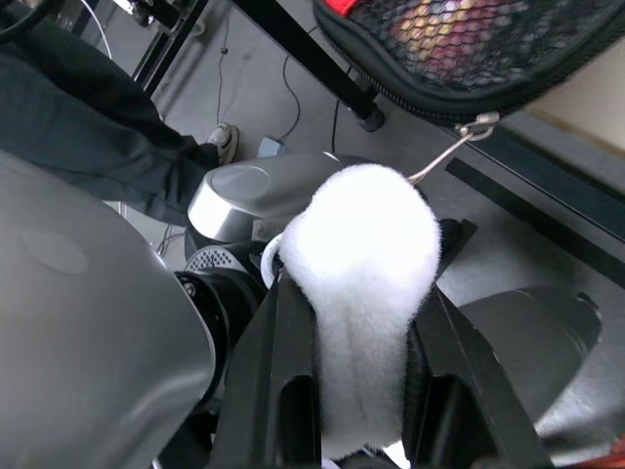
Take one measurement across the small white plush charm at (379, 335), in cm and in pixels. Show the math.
True size ~ 5.3 cm
Edges: (344, 170), (400, 433)
Size in pixels = sqrt((400 - 344)**2 + (433 - 170)**2) = 269 px
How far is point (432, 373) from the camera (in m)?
0.063
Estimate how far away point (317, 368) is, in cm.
6.6
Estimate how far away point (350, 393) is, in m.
0.072
